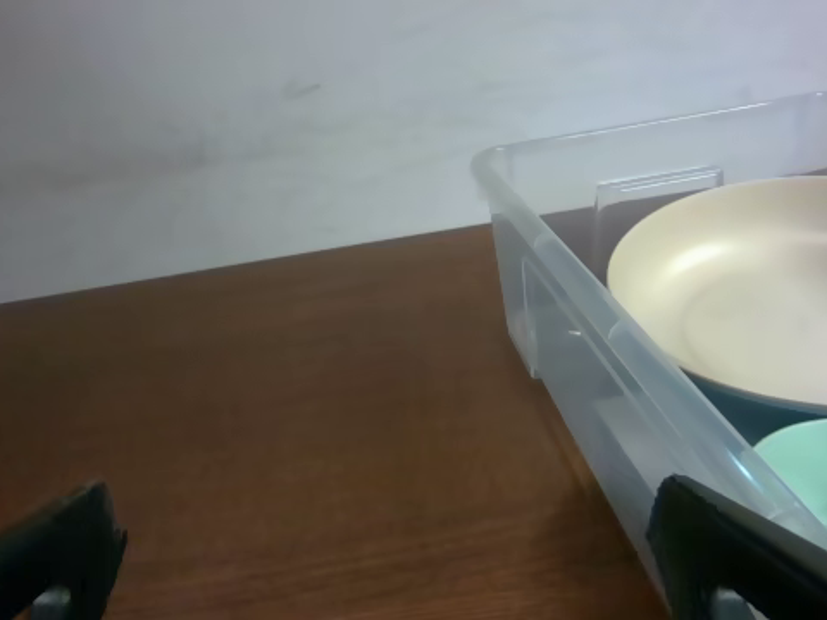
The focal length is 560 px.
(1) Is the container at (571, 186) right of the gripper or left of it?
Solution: right
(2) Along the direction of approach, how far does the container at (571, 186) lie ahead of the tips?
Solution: 349 mm
